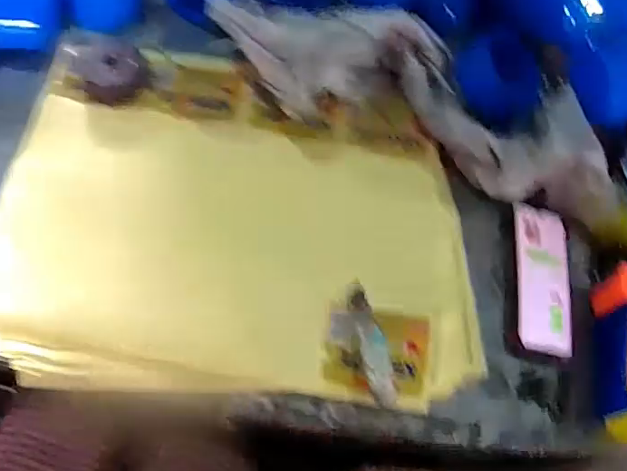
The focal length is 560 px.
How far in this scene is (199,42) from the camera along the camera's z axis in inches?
24.00

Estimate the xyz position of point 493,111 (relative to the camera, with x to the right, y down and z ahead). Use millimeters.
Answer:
(220, -138, 625)

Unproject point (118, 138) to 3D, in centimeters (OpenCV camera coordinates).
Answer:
(-19.2, -9.9, 52.9)

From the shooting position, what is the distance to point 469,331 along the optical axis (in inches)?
20.86

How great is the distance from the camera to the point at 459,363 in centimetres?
51.2

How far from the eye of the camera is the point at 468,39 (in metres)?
0.612

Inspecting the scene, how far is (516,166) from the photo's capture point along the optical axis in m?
0.554

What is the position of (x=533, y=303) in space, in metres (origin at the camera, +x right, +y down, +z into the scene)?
(0.237, 0.067, 0.554)

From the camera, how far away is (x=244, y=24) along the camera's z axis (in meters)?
0.510

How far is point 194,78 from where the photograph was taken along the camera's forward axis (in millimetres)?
592

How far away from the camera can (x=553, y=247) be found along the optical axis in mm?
595

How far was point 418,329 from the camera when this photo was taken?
0.514 m
